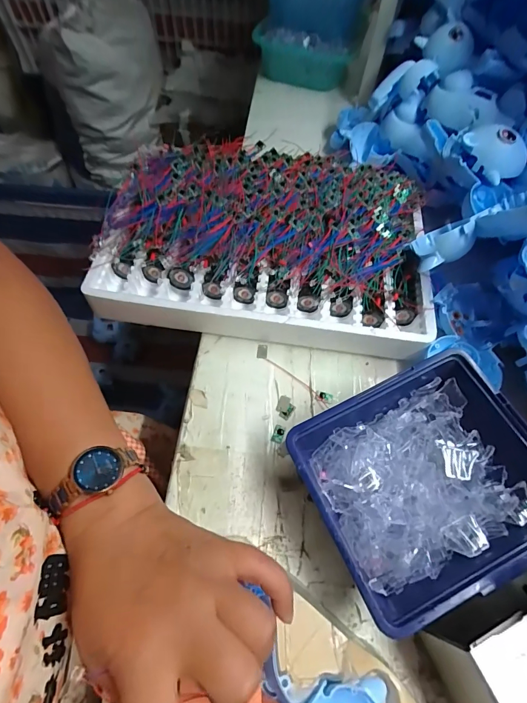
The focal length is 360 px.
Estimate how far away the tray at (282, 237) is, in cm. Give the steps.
Edge pixels: (94, 239), (430, 285)
Physical size ≈ 37.9 cm
Size in the image = √((430 − 94)² + (285 − 239)²) = 339 px
Depth = focal length × physical size ÷ size in the image = 360 × 37.9 ÷ 339 = 40.2 cm
